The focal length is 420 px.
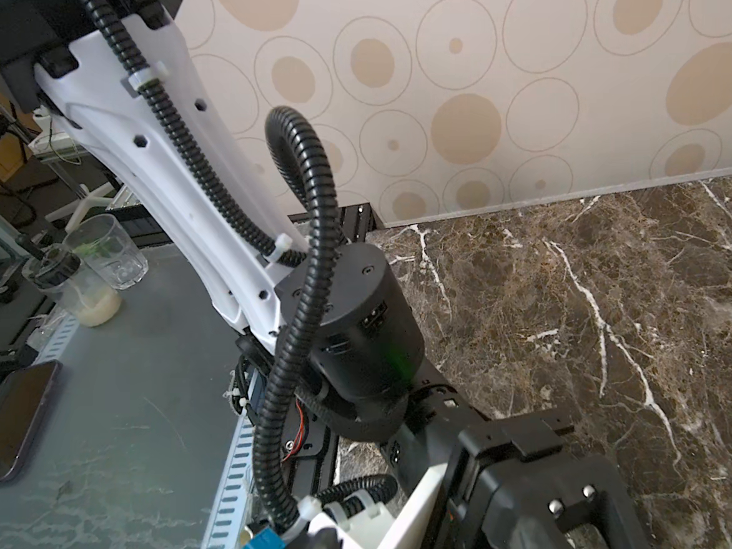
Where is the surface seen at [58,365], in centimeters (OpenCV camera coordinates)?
(-44.1, 12.7, 67.9)

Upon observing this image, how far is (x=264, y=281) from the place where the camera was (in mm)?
258

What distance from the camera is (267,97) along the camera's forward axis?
63.3cm

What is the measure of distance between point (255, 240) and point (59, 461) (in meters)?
0.500

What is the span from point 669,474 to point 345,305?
358 millimetres

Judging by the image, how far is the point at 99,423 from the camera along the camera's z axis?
584 millimetres

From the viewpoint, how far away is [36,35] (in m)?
0.202

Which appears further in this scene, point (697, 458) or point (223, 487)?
point (223, 487)

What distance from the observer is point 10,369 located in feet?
2.302

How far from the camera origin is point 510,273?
1.791ft

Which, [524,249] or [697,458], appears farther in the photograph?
[524,249]

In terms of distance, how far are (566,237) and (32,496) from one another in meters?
0.731

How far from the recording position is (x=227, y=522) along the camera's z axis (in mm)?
442

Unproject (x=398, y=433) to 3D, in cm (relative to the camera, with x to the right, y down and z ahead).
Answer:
(1.9, 8.2, 22.6)

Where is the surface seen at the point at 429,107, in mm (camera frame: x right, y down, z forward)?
(94, -220, 608)

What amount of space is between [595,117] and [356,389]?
0.569m

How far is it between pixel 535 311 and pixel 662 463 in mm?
203

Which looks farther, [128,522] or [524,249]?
[524,249]

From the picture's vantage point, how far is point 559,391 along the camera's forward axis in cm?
42.0

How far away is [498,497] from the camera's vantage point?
144mm

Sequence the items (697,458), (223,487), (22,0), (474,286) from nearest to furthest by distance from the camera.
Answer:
(22,0)
(697,458)
(223,487)
(474,286)

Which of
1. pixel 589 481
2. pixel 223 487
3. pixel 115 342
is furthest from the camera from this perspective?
pixel 115 342

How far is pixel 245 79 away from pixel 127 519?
1.711 feet
